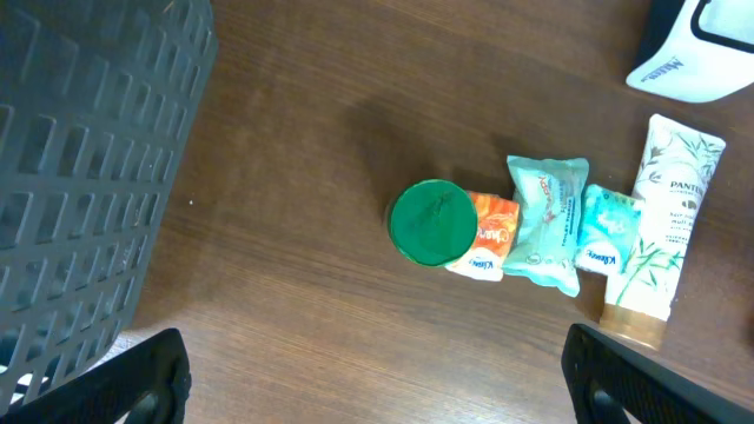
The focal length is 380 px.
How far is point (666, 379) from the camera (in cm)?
6.7
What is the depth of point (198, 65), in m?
0.326
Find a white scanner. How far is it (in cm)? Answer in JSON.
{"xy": [695, 60], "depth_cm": 31.7}
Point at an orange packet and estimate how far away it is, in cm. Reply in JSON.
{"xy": [477, 265], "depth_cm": 34.3}
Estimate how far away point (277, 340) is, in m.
0.368
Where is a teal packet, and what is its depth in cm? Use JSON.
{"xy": [550, 180], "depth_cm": 33.7}
